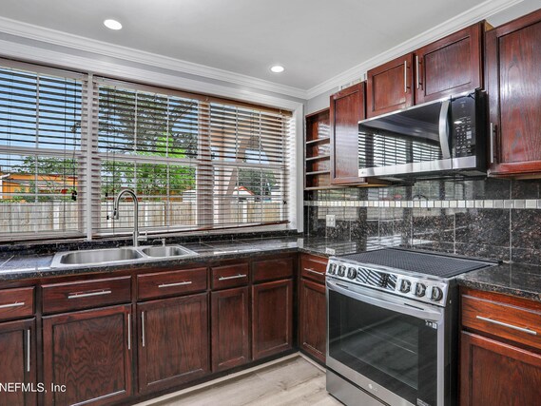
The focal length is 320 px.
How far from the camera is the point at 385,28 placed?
2.20 m

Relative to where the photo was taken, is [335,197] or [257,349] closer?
[257,349]

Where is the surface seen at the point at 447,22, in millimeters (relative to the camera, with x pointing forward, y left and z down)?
(2126, -1180, -1207)

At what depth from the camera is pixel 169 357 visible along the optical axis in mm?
2044

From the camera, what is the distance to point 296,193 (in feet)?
11.2

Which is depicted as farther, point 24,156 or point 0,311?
point 24,156

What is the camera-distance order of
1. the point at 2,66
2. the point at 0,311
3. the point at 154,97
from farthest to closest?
the point at 154,97, the point at 2,66, the point at 0,311

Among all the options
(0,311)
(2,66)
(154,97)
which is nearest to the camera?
(0,311)

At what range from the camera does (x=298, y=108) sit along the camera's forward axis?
3.42m

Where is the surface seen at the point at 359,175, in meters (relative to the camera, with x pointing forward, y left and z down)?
(2.34, -0.66, -0.20)

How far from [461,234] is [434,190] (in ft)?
1.18

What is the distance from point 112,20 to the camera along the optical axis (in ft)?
6.74

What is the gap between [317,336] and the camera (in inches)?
94.3

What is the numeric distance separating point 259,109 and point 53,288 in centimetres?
233

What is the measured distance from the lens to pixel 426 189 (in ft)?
7.79

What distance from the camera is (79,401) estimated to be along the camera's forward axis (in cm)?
179

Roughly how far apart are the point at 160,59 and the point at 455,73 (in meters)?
2.18

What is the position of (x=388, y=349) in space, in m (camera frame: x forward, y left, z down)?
(1.78, -0.66, 0.82)

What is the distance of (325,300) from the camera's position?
7.55 feet

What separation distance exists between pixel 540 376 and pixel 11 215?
309 centimetres

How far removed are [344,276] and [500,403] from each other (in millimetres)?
916

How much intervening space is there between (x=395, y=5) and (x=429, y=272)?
1.60 m

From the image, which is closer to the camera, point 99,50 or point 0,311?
point 0,311
